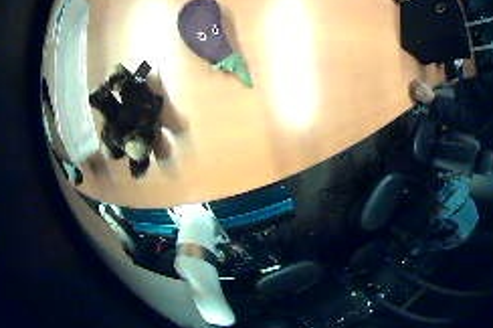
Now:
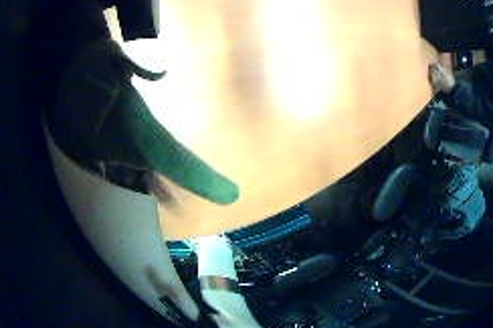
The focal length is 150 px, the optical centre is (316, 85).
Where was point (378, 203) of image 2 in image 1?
[367, 211]
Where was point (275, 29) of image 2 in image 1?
[275, 32]
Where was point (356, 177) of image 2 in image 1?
[346, 189]
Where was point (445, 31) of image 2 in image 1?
[422, 43]
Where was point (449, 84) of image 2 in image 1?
[431, 95]
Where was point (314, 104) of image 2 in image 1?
[300, 91]
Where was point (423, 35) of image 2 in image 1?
[404, 48]
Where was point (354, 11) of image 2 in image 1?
[338, 24]
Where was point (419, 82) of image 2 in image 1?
[398, 89]
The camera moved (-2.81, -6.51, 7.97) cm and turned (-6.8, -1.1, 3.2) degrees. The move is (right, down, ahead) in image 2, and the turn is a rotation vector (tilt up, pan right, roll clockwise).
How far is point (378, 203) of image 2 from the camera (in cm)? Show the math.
In image 1: (367, 211)
Lens distortion: too large to triangulate
Estimated depth ≈ 83.8 cm
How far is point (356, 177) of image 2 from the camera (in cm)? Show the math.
In image 1: (346, 189)
Lens distortion: too large to triangulate
Estimated depth ≈ 140.6 cm
